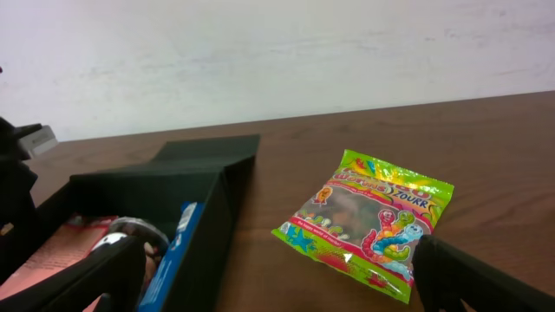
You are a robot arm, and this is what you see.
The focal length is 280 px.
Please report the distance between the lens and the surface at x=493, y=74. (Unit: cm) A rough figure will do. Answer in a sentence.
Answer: The range from the camera to the surface at x=493, y=74 is 55 centimeters.
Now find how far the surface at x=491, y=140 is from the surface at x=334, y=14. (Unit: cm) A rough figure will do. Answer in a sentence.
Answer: The distance from the surface at x=334, y=14 to the surface at x=491, y=140 is 34 centimeters.
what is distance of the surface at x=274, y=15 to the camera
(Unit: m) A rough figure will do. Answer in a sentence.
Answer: The surface at x=274, y=15 has a depth from the camera of 0.52 meters.
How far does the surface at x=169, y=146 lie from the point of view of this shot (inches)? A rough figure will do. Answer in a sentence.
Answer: Measured from the camera, the surface at x=169, y=146 is 22 inches away.
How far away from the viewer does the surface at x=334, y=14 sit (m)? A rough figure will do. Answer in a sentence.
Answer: Measured from the camera, the surface at x=334, y=14 is 0.51 meters away.
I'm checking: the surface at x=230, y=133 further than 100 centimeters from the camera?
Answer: No
